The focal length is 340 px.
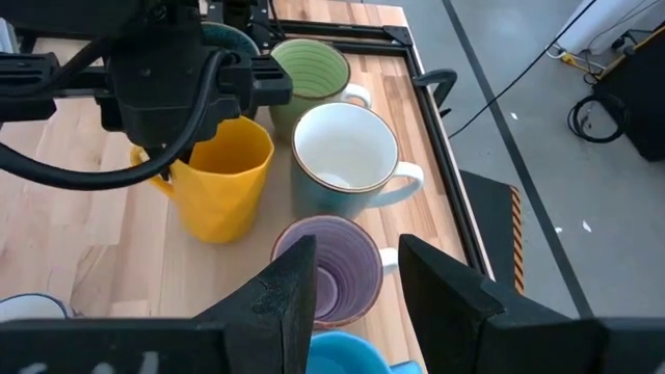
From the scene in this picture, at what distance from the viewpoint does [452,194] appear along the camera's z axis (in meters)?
0.599

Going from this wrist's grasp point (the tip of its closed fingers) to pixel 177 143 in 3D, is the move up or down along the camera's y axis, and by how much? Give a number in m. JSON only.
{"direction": "up", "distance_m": 0.041}

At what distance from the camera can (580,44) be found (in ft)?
8.810

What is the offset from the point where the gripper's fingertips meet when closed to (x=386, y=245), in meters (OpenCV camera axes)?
(0.081, 0.074, 0.429)

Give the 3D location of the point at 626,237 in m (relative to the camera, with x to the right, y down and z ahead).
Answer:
(1.602, 0.265, 1.786)

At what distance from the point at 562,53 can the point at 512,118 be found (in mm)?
1075

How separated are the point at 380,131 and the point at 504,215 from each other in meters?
1.602

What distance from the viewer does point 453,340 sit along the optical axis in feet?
0.226

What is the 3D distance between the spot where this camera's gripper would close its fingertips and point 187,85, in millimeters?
133

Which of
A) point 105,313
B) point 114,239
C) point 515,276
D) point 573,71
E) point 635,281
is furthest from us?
point 573,71

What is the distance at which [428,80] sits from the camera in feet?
2.345

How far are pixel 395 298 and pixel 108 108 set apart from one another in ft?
1.423

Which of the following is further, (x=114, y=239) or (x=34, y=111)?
(x=114, y=239)

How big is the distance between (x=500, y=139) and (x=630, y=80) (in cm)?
97.6

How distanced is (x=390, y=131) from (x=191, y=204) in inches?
7.32

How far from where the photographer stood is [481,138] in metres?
1.954

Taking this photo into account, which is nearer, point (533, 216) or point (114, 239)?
point (114, 239)

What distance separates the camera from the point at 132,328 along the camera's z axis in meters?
0.034

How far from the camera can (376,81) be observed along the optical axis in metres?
0.713

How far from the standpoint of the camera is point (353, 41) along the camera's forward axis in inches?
29.39

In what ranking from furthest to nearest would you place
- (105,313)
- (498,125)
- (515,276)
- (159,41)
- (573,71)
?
1. (573,71)
2. (498,125)
3. (515,276)
4. (105,313)
5. (159,41)

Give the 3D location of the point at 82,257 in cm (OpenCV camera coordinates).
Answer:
(-33.5, 9.4, 45.2)

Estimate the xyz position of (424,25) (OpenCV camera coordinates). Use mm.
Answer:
(702, -1193, 2442)

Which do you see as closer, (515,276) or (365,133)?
(365,133)

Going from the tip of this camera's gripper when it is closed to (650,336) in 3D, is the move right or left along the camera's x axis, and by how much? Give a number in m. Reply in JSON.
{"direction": "right", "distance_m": 0.022}

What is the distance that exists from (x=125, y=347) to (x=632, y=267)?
2.324m

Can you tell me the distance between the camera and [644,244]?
1.785 m
